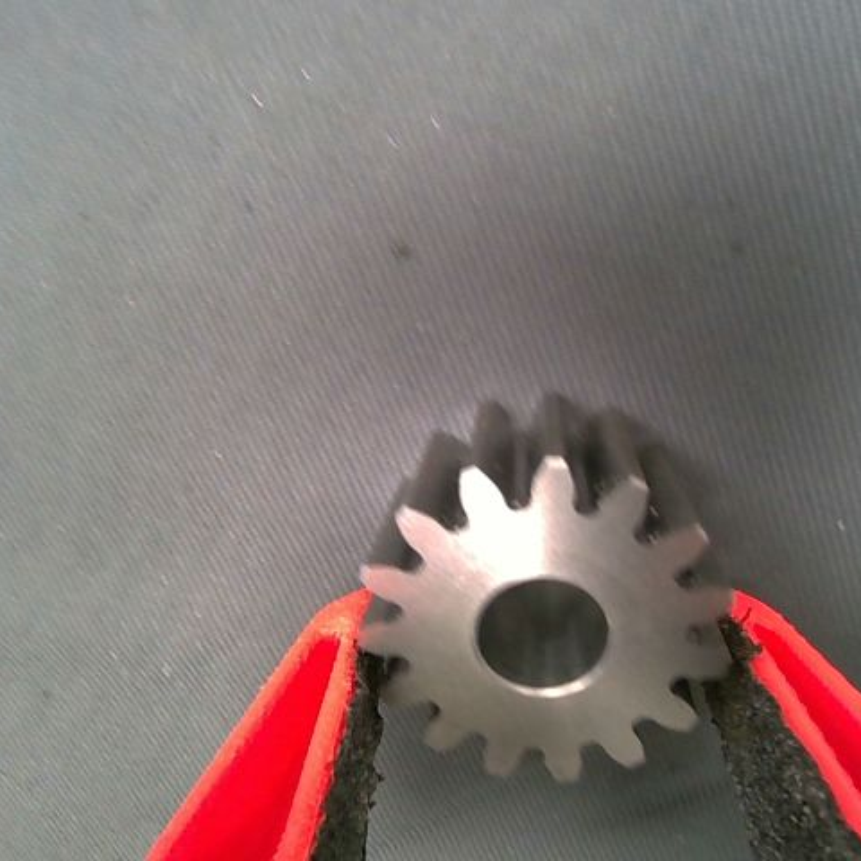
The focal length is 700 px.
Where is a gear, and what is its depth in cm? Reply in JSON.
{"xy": [551, 623], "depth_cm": 8.4}
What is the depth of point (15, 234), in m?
0.089
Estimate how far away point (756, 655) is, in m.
0.080
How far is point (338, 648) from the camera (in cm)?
8.0
